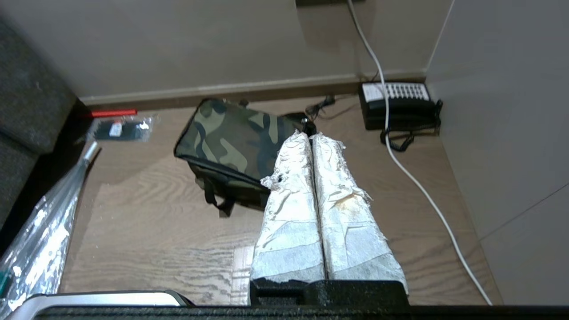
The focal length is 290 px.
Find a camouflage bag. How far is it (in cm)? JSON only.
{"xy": [234, 136], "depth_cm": 70.3}
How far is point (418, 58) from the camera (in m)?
0.86
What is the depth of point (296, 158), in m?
0.09
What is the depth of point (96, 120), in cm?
100.3
